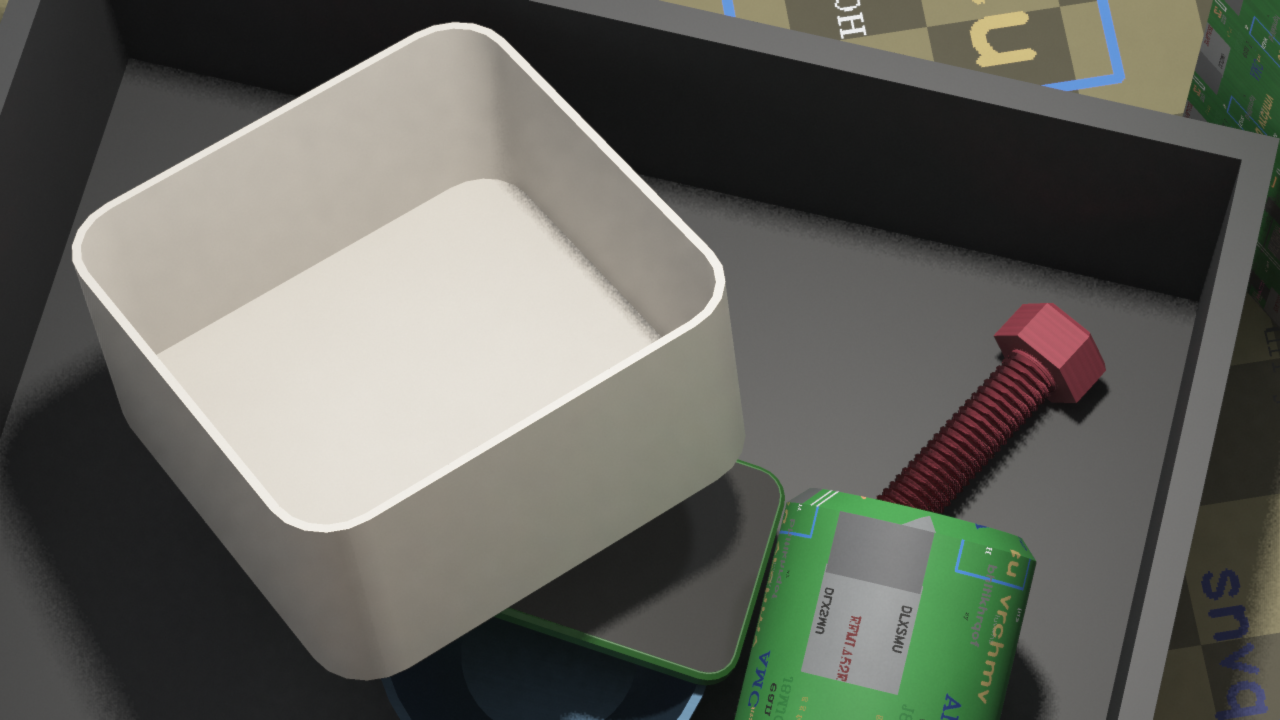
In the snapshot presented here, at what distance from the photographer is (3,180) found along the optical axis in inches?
47.97

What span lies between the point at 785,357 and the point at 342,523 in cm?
24.6

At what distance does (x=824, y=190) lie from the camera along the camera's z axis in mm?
1287

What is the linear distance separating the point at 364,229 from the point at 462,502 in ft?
0.558

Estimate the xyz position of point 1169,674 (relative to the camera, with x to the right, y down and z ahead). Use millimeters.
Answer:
(173, 103, 1248)

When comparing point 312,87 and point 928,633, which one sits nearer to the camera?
point 928,633

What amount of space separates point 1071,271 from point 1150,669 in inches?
8.28

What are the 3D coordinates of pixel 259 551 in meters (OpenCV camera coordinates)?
(-0.114, 0.057, 1.139)

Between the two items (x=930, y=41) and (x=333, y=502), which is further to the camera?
(x=930, y=41)

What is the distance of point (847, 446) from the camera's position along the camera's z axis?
1.276 m

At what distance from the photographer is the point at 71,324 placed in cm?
129.9

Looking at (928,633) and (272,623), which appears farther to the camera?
(272,623)

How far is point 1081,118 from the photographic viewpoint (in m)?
1.190

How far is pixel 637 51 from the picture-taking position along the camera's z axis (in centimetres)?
122.3

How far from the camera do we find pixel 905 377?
1.285m

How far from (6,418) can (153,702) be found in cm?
11.3

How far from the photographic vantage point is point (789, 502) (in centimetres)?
117.9
